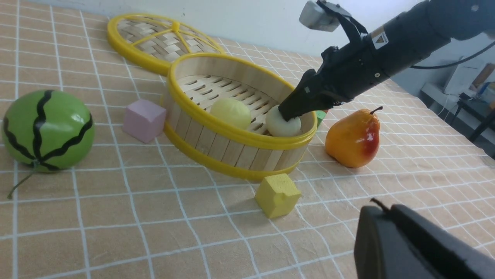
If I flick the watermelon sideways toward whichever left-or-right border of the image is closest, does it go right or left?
left
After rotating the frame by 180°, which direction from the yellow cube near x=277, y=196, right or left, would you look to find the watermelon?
right
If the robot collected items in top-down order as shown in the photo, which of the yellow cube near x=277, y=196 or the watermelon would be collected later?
the yellow cube
